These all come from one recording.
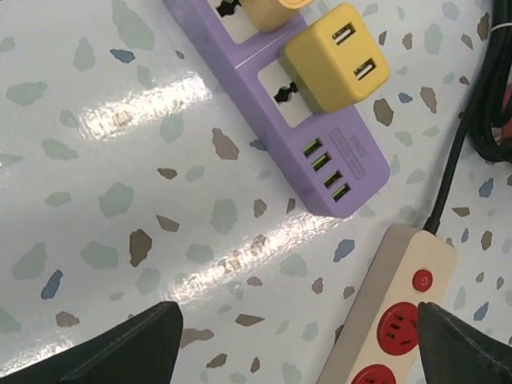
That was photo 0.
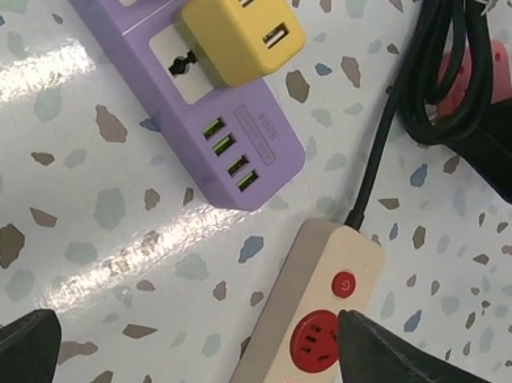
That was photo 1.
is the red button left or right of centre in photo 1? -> right
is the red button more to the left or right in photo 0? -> right
